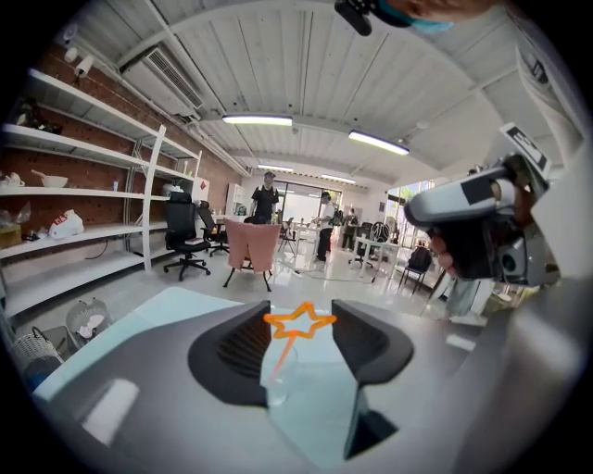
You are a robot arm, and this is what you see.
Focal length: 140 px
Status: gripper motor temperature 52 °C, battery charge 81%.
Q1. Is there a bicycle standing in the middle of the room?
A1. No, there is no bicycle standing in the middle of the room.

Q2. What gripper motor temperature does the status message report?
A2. The status message reports a gripper motor temperature of 52 °C.

Q3. What depth does the camera see the pink-draped chair at column 253, row 245 at?
A3. Approx. 4.8 ft.

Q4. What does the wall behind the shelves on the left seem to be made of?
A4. The wall seems to be made of brick.

Q5. is the surface at column 230, row 238 nearer to camera compared to the surface at column 387, row 300
Answer yes or no.
A5. Yes.

Q6. depth of the surface at column 351, row 267 relative to the surface at column 184, row 275, how much more
A6. Approx. 5.5 ft.

Q7. Find the distance between the surface at column 285, row 266 and the camera.
A7. Approx. 8.7 ft.

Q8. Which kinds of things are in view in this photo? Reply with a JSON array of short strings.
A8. ["orange star-shaped outline", "black gripper fingers", "office chairs", "pink chair", "white shelves", "people", "ceiling lights", "air conditioner", "baskets", "bowl", "hand-held device"]

